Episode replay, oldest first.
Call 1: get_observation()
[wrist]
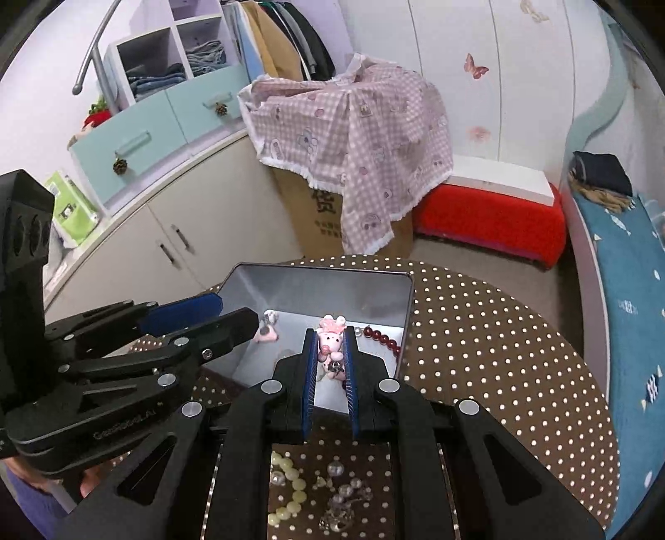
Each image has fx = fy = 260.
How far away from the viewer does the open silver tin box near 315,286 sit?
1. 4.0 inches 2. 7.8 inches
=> 2. 7.8 inches
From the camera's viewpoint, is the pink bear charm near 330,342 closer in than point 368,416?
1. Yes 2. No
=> 2. No
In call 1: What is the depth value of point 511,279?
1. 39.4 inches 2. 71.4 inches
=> 1. 39.4 inches
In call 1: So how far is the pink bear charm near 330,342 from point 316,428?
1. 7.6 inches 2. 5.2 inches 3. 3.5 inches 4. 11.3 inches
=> 3. 3.5 inches
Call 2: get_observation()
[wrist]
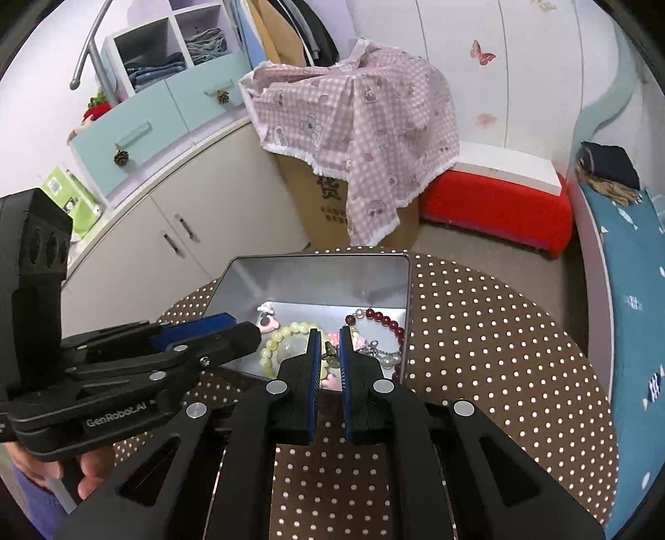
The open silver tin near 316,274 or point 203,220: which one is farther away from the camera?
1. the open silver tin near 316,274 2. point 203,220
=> 2. point 203,220
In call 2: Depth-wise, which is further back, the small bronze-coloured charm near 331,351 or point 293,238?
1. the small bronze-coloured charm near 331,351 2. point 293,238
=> 2. point 293,238
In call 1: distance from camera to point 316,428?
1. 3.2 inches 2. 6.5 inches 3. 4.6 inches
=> 2. 6.5 inches
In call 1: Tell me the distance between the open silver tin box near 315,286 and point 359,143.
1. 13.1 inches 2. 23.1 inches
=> 2. 23.1 inches
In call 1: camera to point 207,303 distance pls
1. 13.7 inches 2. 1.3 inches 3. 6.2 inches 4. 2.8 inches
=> 3. 6.2 inches
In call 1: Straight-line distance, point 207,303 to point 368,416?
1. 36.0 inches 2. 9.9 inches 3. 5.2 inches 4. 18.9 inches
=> 3. 5.2 inches
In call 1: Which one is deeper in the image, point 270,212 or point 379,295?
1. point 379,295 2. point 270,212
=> 2. point 270,212
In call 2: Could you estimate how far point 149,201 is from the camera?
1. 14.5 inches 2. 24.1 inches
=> 2. 24.1 inches
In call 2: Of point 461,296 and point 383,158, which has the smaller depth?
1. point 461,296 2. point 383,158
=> 1. point 461,296
